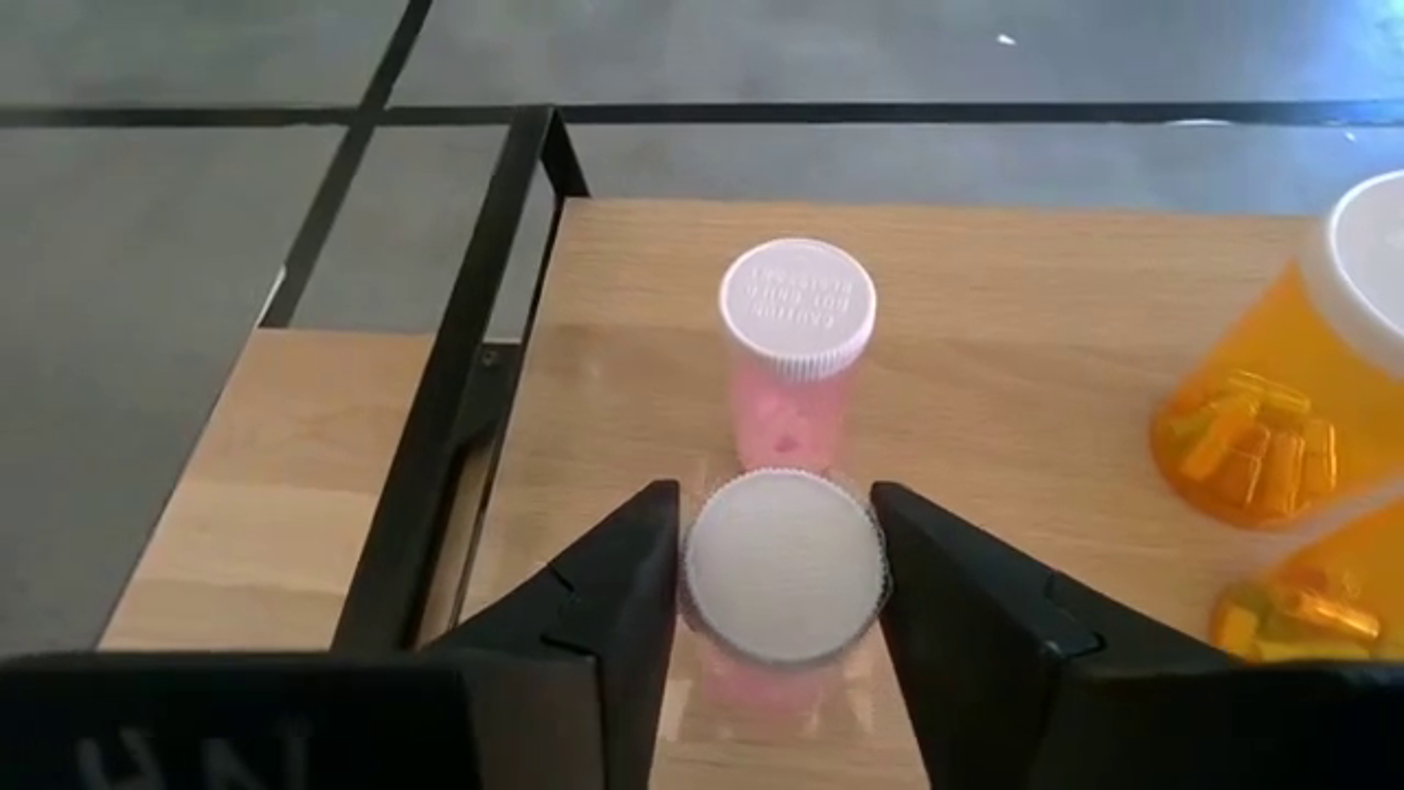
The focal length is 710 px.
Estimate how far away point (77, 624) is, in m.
1.197
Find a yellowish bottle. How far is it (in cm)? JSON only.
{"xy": [1280, 424], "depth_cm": 14.3}
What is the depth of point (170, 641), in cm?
30.7
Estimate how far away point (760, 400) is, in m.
0.136
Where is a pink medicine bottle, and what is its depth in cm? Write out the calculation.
Pixel: (797, 286)
Edge pixels: (731, 355), (861, 355)
Size in pixels = 861 - 731 = 130 px
True size ≈ 2.2 cm
Depth = focal length * true size / size in pixels = 710 * 2.2 / 130 = 12.0 cm
